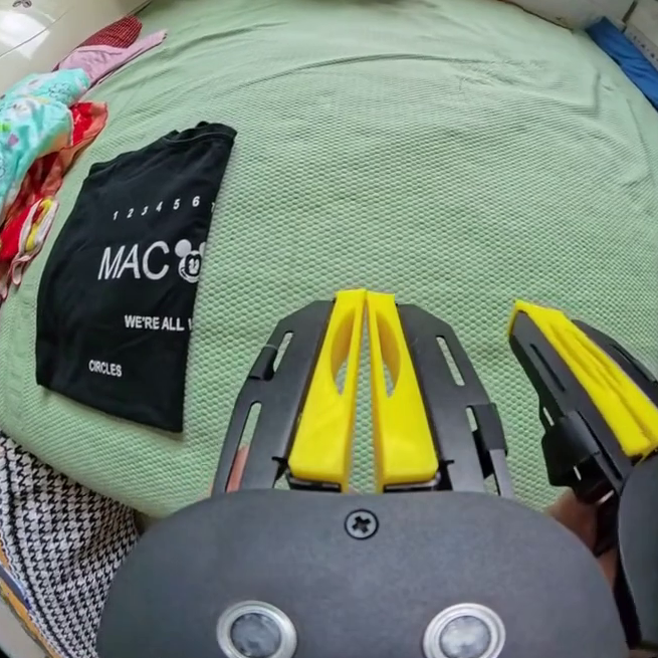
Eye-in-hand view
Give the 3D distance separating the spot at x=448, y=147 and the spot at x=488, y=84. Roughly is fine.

9 inches.

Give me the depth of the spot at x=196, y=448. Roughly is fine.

11 inches.

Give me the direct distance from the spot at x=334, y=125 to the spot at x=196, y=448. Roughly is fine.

18 inches.

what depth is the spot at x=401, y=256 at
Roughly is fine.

12 inches.

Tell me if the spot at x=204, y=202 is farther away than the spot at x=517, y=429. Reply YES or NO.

YES.

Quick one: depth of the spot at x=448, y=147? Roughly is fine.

12 inches.

